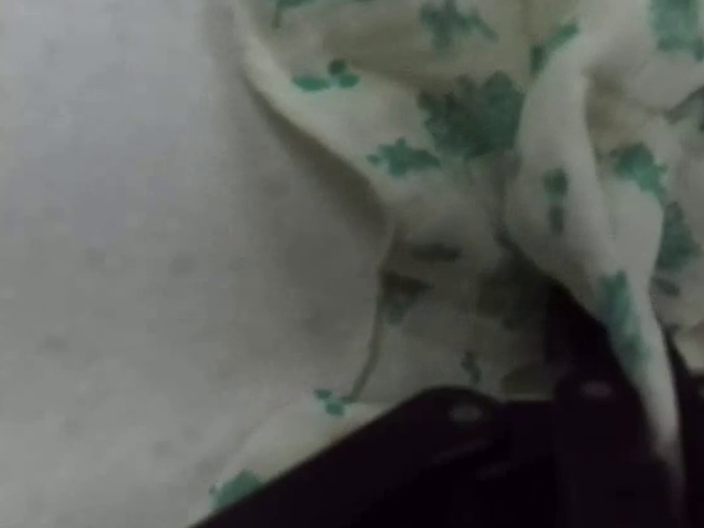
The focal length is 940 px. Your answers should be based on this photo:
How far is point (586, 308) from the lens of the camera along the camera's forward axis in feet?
0.503

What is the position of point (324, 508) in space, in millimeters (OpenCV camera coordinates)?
(-3, 26, 102)

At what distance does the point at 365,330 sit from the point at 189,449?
36 mm

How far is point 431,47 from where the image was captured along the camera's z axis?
0.155m

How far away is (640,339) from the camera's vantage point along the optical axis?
0.130m

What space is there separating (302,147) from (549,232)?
4.7 centimetres

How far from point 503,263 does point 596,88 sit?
0.116 feet

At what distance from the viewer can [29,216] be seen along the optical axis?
0.151 m

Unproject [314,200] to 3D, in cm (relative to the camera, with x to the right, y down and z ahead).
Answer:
(-0.6, -1.1, 16.4)

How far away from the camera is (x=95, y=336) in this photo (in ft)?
0.511

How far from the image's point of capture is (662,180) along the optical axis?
0.152 meters

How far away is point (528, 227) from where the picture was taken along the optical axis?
5.67 inches

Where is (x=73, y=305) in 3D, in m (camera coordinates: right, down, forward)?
(-0.044, 0.007, 0.154)

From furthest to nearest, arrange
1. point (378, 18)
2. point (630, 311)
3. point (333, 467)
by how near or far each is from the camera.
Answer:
point (378, 18) → point (630, 311) → point (333, 467)

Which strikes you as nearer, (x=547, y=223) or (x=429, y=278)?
(x=547, y=223)

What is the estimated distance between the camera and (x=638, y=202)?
0.488ft

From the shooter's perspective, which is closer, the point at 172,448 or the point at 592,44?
the point at 592,44

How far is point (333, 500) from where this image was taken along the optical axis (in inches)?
4.06

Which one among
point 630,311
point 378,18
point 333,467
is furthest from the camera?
point 378,18

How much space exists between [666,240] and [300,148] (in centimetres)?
6.7

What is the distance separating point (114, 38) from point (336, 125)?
0.037 meters

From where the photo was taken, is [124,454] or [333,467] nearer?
[333,467]

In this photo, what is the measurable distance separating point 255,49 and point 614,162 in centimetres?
6.2
